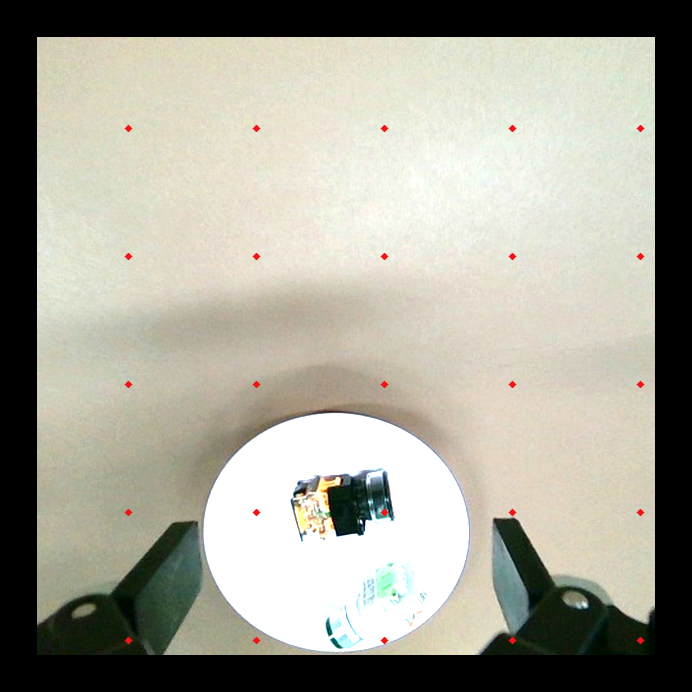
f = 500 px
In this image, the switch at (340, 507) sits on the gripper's left.
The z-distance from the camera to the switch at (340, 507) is 33 centimetres.
